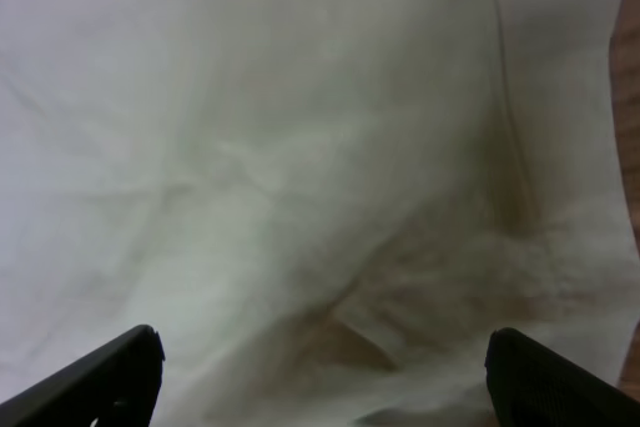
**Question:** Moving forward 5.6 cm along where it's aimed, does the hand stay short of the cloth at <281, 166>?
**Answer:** Yes

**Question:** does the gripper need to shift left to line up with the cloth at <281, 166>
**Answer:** Yes

